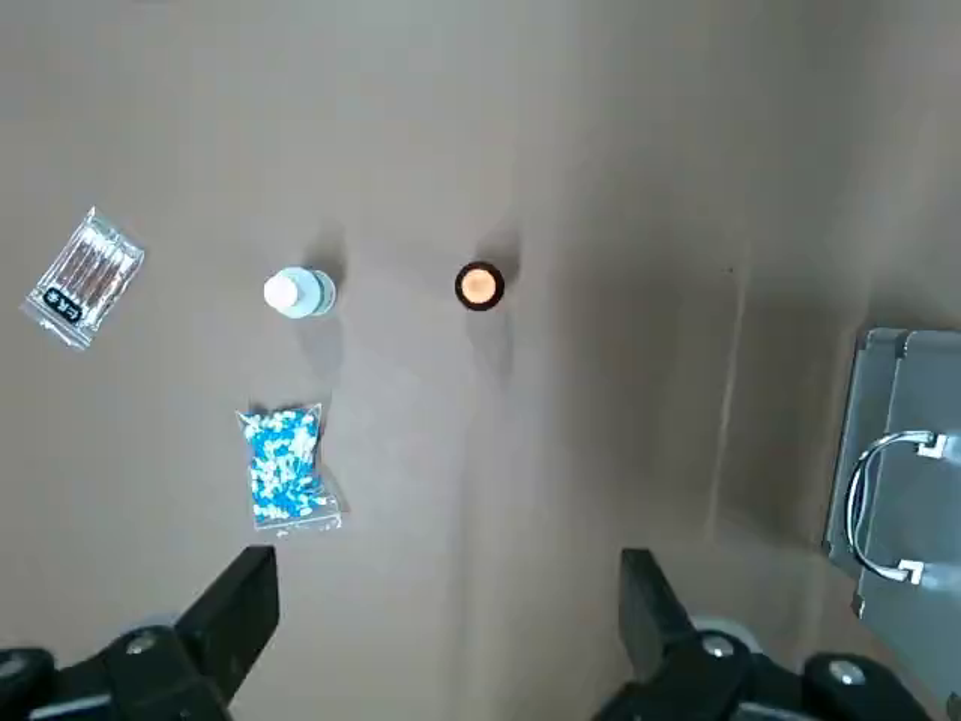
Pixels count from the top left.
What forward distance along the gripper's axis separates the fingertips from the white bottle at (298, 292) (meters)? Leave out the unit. 0.363
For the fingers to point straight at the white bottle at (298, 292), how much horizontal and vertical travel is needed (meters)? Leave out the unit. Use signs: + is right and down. -0.160, -0.072
